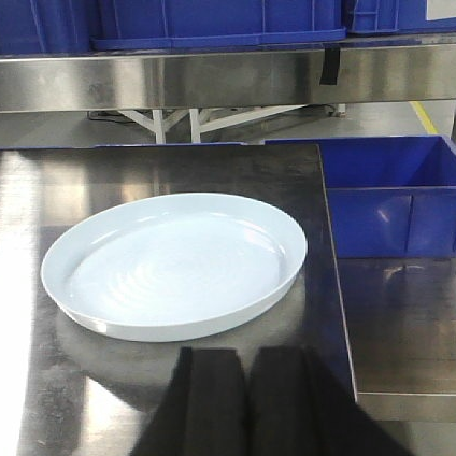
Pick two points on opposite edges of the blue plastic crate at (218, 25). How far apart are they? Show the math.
Physical size ≈ 32.9 cm
Edges: (101, 25), (341, 25)
Apparent size = 341 - 101 = 240 px
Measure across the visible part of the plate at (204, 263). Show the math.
Physical size ≈ 17.5 cm
Edges: (42, 280), (305, 254)
Apparent size = √((305 - 42)² + (280 - 254)²) = 264 px
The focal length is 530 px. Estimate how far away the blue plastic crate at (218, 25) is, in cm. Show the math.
Distance from the camera = focal length × physical size / apparent size = 530 × 32.9 / 240 = 72.7 cm
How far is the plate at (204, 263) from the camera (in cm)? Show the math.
Distance from the camera = focal length × physical size / apparent size = 530 × 17.5 / 264 = 35.1 cm
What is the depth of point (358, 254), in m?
1.196
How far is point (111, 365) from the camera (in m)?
0.303
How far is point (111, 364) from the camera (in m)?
0.304
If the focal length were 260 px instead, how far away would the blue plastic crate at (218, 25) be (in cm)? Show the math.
Distance from the camera = focal length × physical size / apparent size = 260 × 32.9 / 240 = 35.6 cm
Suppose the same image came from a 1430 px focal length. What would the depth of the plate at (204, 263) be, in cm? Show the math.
Distance from the camera = focal length × physical size / apparent size = 1430 × 17.5 / 264 = 94.8 cm
